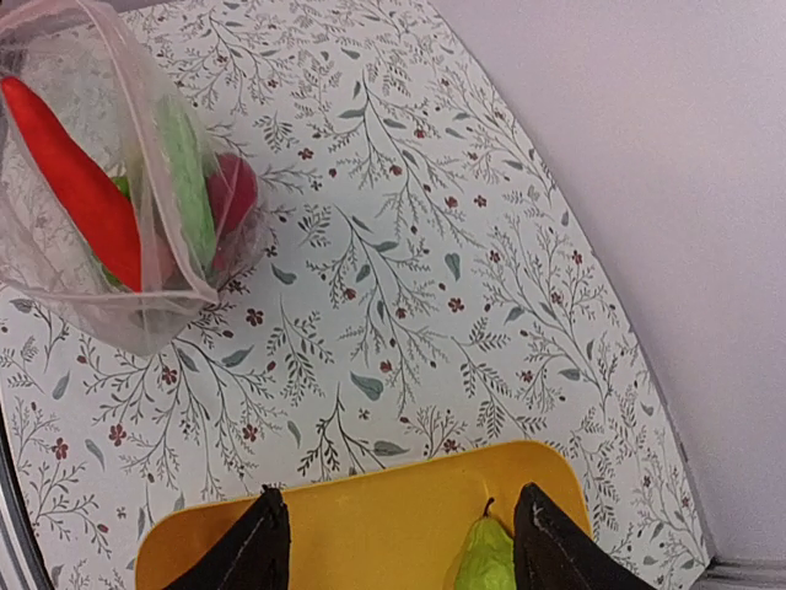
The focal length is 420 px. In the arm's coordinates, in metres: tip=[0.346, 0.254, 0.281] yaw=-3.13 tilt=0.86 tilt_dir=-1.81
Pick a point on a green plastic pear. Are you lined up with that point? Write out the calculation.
Green plastic pear: pixel (486, 559)
Going straight down, the gripper lands at: (313, 469)
Error right in the image ≈ 0.134 m
Error up in the image ≈ -0.082 m
Image right, in the arm's axes = (cos(yaw), sin(yaw)) = (cos(-3.13), sin(-3.13)) = (-1.000, -0.012)
Image up, in the arm's axes = (-sin(yaw), cos(yaw)) = (0.012, -1.000)
Move = error right × image right + error up × image up = 0.134 × (-1.000, -0.012) + (-0.082) × (0.012, -1.000) = (-0.135, 0.080) m
Target = tip + move = (0.346, 0.254) + (-0.135, 0.080) = (0.211, 0.334) m
Distance to move = √((-0.135)² + 0.080²) = 0.157 m
Lined up (within 0.02 m)? 0.157 ≥ 0.02, so no
